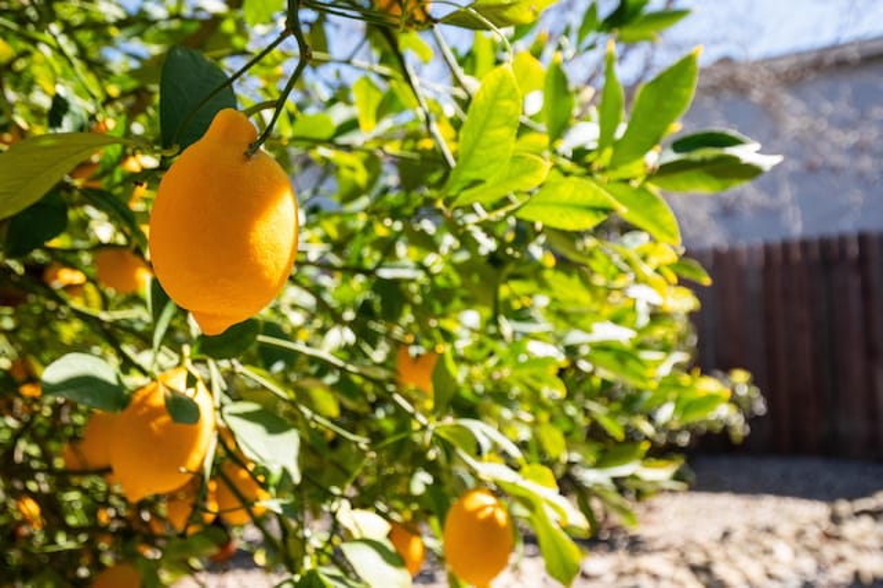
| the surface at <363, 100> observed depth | 1098 mm |
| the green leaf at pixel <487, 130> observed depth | 756 mm |
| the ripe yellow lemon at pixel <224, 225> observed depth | 623 mm |
